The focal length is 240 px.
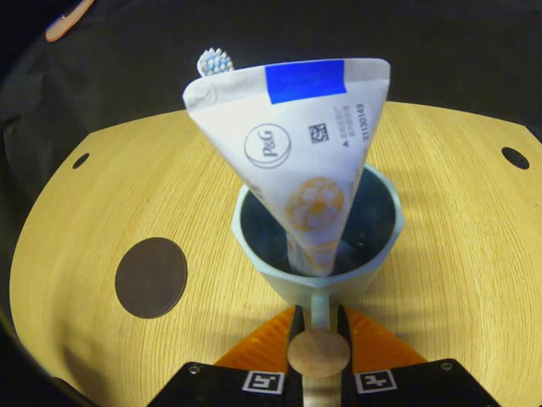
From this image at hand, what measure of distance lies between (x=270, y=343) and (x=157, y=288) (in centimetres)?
18.7

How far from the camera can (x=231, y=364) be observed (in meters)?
0.07

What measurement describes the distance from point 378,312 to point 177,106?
0.53m

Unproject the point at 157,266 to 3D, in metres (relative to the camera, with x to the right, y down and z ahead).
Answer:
(-0.132, 0.078, 0.240)

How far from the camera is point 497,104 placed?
23.4 centimetres

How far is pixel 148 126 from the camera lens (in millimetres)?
461

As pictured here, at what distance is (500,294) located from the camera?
0.442 ft

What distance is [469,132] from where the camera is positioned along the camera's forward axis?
27.8cm

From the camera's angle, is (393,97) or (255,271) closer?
(255,271)

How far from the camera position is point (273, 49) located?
0.29 meters

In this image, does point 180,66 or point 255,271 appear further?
point 180,66

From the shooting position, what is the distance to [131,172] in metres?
0.36

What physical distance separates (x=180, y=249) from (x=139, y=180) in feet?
0.58

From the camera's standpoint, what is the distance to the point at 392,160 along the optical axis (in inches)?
10.57

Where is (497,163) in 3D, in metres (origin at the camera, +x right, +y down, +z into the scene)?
(0.333, -0.073, 0.229)

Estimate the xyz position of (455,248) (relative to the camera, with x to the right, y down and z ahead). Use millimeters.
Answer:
(182, 52, 182)

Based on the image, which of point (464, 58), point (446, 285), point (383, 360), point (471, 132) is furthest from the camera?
point (471, 132)

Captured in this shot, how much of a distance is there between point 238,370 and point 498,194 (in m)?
0.34

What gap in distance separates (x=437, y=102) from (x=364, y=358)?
1.402 ft

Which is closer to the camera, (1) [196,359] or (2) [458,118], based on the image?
(1) [196,359]

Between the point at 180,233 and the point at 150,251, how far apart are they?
0.05 meters

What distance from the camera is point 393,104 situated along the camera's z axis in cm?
35.1

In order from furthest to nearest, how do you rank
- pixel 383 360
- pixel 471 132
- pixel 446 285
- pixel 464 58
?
pixel 471 132 > pixel 464 58 > pixel 446 285 > pixel 383 360
